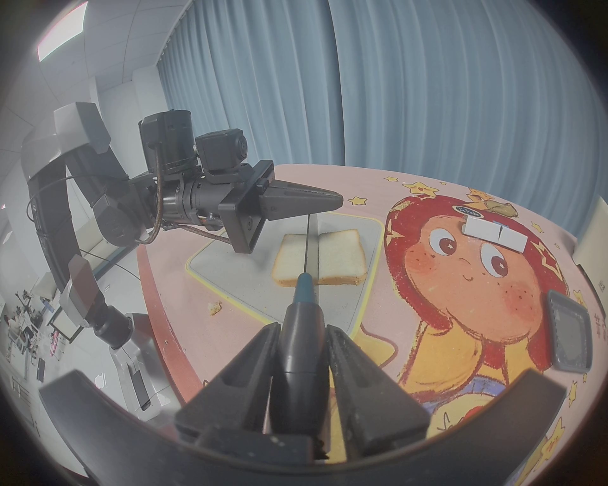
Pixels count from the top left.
Depth of the crumb seen at column 215, row 308 from the viewer? 0.163 metres.
Figure out whether the point at column 191, row 151 or the point at column 302, row 95 is nearer the camera. The point at column 191, row 151.
Can you tell how far the pale cutting board seen at column 234, row 271 is from the camera? 0.201 metres.
Less than 0.2 metres between the lens and the point at column 317, row 204? (Y/N) Y.
Tell me if the point at column 338, row 161 is nearer to the camera than 0.46 metres. (Y/N) N.
Could you estimate how far the point at column 355, row 158 is from the camera? 0.887 metres.
Report the depth value at the point at column 201, row 301. 0.173 metres.
What is the distance between the pale cutting board seen at column 234, row 271 and the point at column 201, row 301, measured point to point? 0.055 metres.
